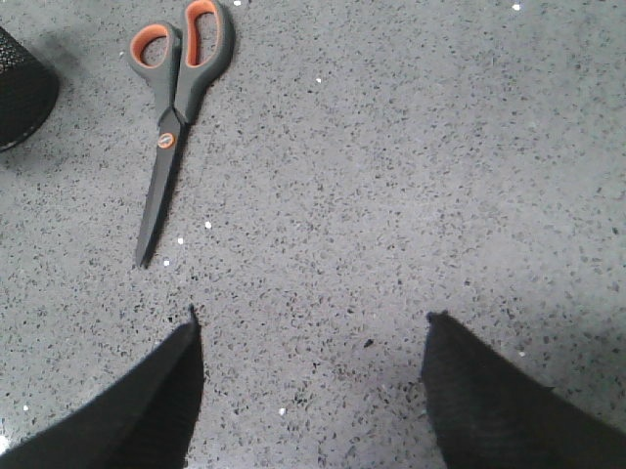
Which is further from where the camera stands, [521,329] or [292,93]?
[292,93]

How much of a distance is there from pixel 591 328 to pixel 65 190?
0.31m

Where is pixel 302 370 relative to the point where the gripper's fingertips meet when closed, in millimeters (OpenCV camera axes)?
(-7, 36, 106)

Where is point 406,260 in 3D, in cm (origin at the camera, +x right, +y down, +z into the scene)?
(4.3, 1.7, 23.1)

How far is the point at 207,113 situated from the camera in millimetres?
309

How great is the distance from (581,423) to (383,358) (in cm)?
14.9

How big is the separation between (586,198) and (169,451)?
0.21m

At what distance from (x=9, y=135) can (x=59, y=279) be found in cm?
13.0

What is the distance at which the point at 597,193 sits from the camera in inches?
8.69

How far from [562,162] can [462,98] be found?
2.49 inches

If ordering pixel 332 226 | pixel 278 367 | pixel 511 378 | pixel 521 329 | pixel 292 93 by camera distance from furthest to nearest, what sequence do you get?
pixel 292 93 → pixel 332 226 → pixel 278 367 → pixel 521 329 → pixel 511 378

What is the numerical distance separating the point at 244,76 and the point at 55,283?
0.17 m

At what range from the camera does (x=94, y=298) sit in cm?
27.2

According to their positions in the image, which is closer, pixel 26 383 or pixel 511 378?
pixel 511 378

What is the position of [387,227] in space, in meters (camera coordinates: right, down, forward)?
(0.036, 0.001, 0.242)

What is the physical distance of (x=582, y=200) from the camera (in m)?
0.22

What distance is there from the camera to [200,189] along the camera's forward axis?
285mm

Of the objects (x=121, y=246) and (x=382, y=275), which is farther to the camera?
(x=121, y=246)

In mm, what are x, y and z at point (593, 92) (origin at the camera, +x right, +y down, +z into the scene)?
(139, -66, 243)

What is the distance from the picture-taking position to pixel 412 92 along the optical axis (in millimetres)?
273

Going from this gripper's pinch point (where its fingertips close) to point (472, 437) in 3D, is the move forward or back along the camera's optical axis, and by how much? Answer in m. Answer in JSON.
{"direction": "back", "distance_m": 0.030}

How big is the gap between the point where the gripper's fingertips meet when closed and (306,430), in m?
0.11

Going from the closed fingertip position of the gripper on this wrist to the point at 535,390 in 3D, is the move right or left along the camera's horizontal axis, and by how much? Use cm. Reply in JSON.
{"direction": "right", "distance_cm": 3.6}

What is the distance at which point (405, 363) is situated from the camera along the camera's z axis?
0.21 m

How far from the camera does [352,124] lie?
27.4cm

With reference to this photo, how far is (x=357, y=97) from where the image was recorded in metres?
0.28

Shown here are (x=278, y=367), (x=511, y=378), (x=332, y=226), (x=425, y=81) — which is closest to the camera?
(x=511, y=378)
